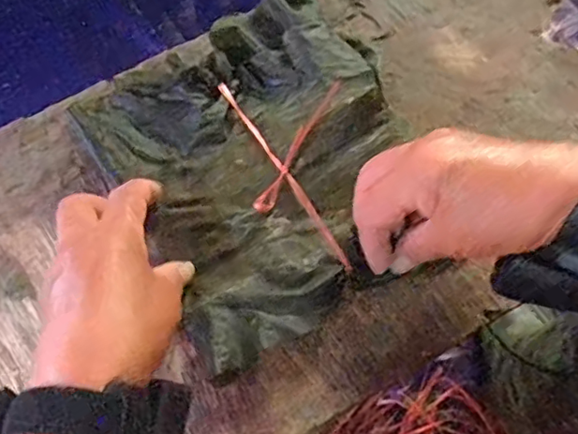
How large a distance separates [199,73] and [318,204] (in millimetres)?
128

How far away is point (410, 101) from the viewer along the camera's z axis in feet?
1.43

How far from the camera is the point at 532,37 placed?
1.496 feet

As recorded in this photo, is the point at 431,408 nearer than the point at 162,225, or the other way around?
the point at 162,225

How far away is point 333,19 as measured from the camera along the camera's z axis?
46.8 cm

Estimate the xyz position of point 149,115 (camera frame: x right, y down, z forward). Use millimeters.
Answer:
(-99, -72, 404)

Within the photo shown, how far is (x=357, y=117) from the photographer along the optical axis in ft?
1.25

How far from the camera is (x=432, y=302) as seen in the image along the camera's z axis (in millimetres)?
369

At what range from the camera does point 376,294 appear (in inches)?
14.69

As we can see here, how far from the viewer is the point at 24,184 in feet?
1.33

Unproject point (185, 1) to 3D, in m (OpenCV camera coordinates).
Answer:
(-0.183, -0.381, 1.008)

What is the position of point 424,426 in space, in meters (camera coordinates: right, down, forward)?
(0.162, 0.251, 0.711)

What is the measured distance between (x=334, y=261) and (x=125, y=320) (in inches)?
5.51

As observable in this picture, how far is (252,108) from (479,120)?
166mm

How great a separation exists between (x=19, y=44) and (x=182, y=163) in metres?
0.77

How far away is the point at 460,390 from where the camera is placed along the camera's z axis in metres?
0.73

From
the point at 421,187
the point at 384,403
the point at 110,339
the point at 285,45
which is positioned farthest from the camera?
the point at 384,403

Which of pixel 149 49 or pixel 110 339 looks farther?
pixel 149 49

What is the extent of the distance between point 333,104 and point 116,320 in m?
0.20

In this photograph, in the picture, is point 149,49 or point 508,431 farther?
point 149,49

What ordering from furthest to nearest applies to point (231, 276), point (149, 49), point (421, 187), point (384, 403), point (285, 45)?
point (149, 49) → point (384, 403) → point (285, 45) → point (231, 276) → point (421, 187)

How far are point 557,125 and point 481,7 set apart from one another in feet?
0.39

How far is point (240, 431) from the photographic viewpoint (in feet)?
1.11
